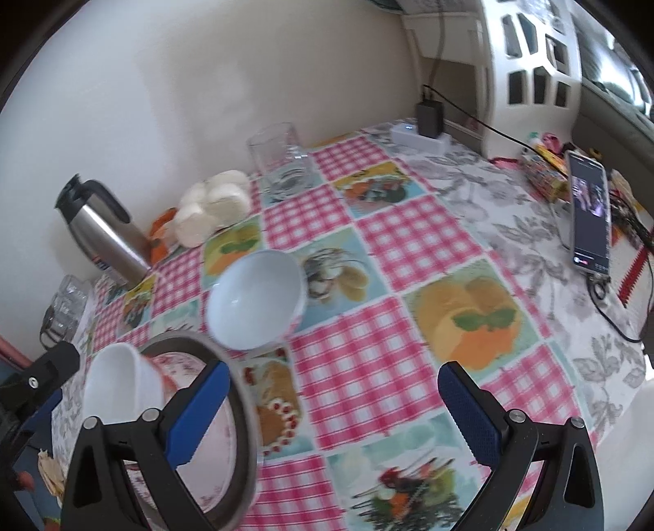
Of the two, point column 234, row 286 and point column 261, row 422, the farther is point column 234, row 286.
Ranking point column 170, row 293 and point column 450, row 373 by depth, the farther comes out as point column 170, row 293.
From the lens, point column 511, row 252 is about 24.5 centimeters away.
In the real scene, point column 372, row 261 and point column 234, row 286 are separated by 16.3 centimeters, point to point.
The z-distance from the camera to point column 372, row 261 is 29.1 centimeters.
The Euclidean distance from point column 170, row 293 to point column 347, row 354 measures 32.1 centimeters.
The depth of point column 347, row 354 is 24.1 centimeters.
